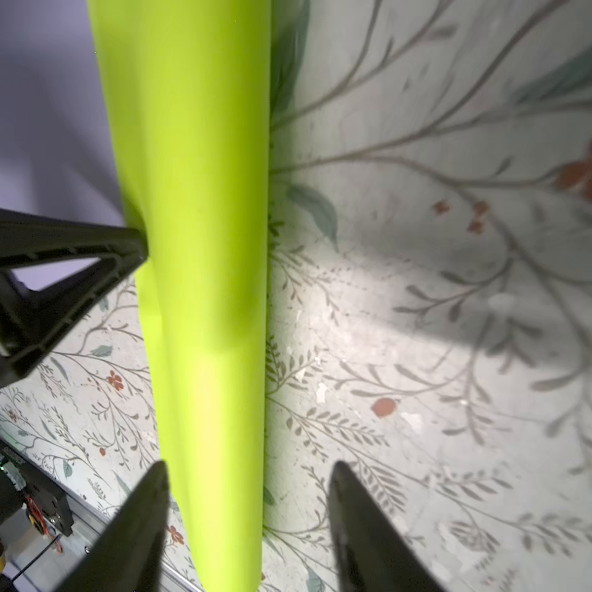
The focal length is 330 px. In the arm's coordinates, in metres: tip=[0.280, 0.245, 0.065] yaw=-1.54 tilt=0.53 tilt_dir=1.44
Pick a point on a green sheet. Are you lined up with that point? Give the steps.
Green sheet: pixel (183, 56)
Going straight down, the gripper lands at: (322, 371)
Offset right in the image ~ -0.037 m
Offset up in the image ~ 0.104 m
Image right, in the arm's axes = (cos(yaw), sin(yaw)) = (cos(-1.54), sin(-1.54)) = (0.031, -1.000)
Image up, in the arm's axes = (-sin(yaw), cos(yaw)) = (1.000, 0.031)
Move = offset right * image right + offset up * image up = -0.037 * (0.031, -1.000) + 0.104 * (1.000, 0.031) = (0.103, 0.040) m
Goal = tip + move = (0.280, 0.245) + (0.103, 0.040) = (0.383, 0.285) m
Distance to move = sqrt(0.103**2 + 0.040**2) = 0.110 m
Lined up (within 0.02 m)? 0.110 >= 0.02, so no
